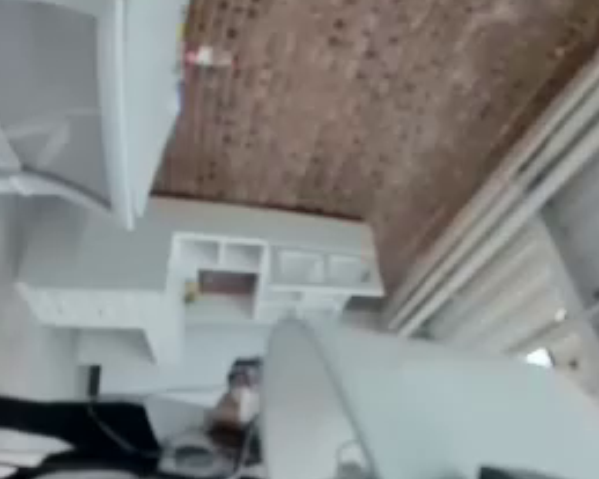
Operator: Could you estimate how much farther the spot at pixel (165, 334) is from the camera than the spot at pixel (209, 40)?
(A) 1.9 ft
(B) 4.5 ft
(C) 2.9 ft
(D) 6.9 ft
Robot: A
Operator: Range to the spot at pixel (357, 188)?
(A) 6.9 ft
(B) 18.6 ft
(C) 4.2 ft
(D) 11.4 ft
Robot: A
Operator: how far apart the spot at pixel (200, 77) and the spot at pixel (583, 93)
(A) 5.8 ft
(B) 4.1 ft
Robot: A
Operator: camera to the spot at pixel (278, 116) distance pls
(A) 5.7 ft
(B) 3.8 ft
Robot: A
Operator: Tell me the distance between the camera and the spot at pixel (583, 93).
(A) 4.2 ft
(B) 2.7 ft
(C) 6.6 ft
(D) 10.4 ft
Robot: A
Operator: what is distance of the spot at pixel (227, 285) to the camera
(A) 6.3 ft
(B) 9.2 ft
(C) 4.3 ft
(D) 13.4 ft
Robot: B
Operator: How far off is the spot at pixel (165, 334) from the spot at pixel (278, 116)?
(A) 4.3 ft
(B) 2.0 ft
Robot: A
